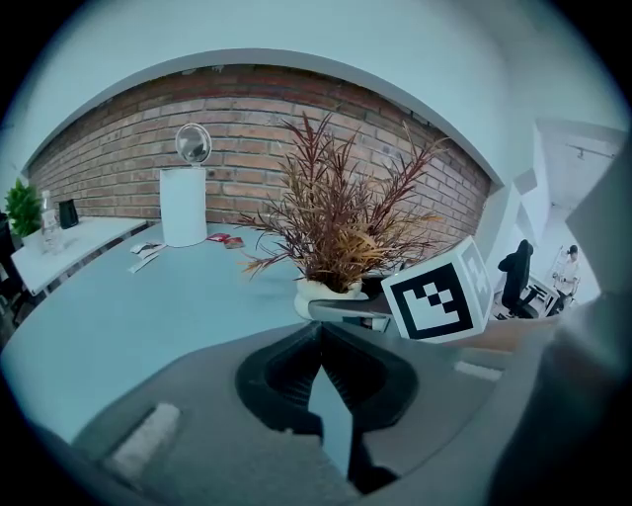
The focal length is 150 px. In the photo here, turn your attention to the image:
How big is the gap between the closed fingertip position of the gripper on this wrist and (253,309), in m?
0.170

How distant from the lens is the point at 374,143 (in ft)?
1.775

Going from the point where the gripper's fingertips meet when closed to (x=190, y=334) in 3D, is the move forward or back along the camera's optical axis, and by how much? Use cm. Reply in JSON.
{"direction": "forward", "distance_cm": 4.4}

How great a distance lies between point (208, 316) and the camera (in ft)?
0.624

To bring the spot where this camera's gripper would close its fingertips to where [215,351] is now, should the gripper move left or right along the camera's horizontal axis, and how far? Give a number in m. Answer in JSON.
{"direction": "left", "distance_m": 0.059}

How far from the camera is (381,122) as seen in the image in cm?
50.1

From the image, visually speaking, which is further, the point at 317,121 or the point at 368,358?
the point at 317,121

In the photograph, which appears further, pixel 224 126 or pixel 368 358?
pixel 224 126

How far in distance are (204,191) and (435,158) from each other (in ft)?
3.505

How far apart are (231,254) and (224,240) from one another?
0.097 m

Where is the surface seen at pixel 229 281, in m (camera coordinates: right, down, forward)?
(-0.179, 0.062, 0.276)

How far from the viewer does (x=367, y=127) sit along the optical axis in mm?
508

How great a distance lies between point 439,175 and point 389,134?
39.9cm

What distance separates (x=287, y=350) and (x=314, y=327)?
3.0cm

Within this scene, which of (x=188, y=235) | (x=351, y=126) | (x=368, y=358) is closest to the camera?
(x=368, y=358)

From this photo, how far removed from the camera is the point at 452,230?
836 mm

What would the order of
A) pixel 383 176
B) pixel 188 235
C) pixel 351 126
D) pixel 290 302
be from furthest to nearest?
1. pixel 383 176
2. pixel 351 126
3. pixel 188 235
4. pixel 290 302

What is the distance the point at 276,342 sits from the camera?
72 millimetres

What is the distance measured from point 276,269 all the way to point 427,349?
1.084 feet

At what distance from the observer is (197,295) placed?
219mm

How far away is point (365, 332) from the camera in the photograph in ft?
0.287

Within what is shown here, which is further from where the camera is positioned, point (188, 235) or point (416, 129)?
point (416, 129)

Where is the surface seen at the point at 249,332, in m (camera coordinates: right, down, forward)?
(-0.098, 0.117, 0.187)

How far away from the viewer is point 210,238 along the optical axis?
0.418 m

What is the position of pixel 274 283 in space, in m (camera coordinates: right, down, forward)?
(-0.091, 0.068, 0.302)

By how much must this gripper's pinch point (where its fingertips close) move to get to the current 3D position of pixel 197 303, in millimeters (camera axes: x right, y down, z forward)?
(-211, 36, 93)

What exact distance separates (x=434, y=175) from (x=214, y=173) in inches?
41.83
